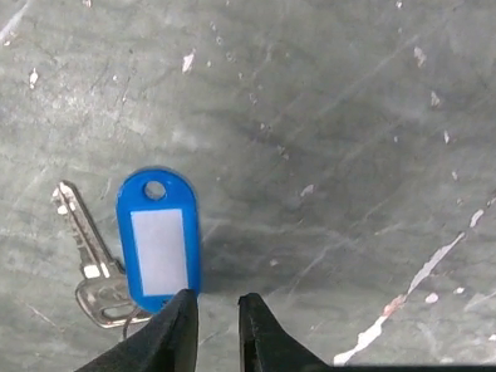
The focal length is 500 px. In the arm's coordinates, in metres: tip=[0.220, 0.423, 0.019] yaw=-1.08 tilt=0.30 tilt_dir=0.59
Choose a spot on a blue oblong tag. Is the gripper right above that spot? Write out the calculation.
Blue oblong tag: pixel (160, 243)
Going straight down, the gripper lands at: (228, 280)
Error right in the image ~ -0.020 m
Error up in the image ~ 0.015 m
Image right, in the arm's axes = (cos(yaw), sin(yaw)) = (cos(-1.08), sin(-1.08)) = (0.471, -0.882)
Image up, in the arm's axes = (-sin(yaw), cos(yaw)) = (0.882, 0.471)
Move = error right * image right + error up * image up = -0.020 * (0.471, -0.882) + 0.015 * (0.882, 0.471) = (0.004, 0.025) m
New position = tip + move = (0.220, 0.423) + (0.004, 0.025) = (0.224, 0.448) m
Distance to move = sqrt(0.004**2 + 0.025**2) = 0.025 m
Lined up (within 0.02 m)? 0.025 >= 0.02, so no
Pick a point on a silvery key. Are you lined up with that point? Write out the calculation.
Silvery key: pixel (86, 260)
Going straight down, the gripper lands at: (228, 280)
Error right in the image ~ -0.044 m
Error up in the image ~ 0.007 m
Image right, in the arm's axes = (cos(yaw), sin(yaw)) = (cos(-1.08), sin(-1.08)) = (0.471, -0.882)
Image up, in the arm's axes = (-sin(yaw), cos(yaw)) = (0.882, 0.471)
Move = error right * image right + error up * image up = -0.044 * (0.471, -0.882) + 0.007 * (0.882, 0.471) = (-0.015, 0.042) m
New position = tip + move = (0.220, 0.423) + (-0.015, 0.042) = (0.205, 0.465) m
Distance to move = sqrt((-0.015)**2 + 0.042**2) = 0.045 m
Lined up (within 0.02 m)? 0.045 >= 0.02, so no
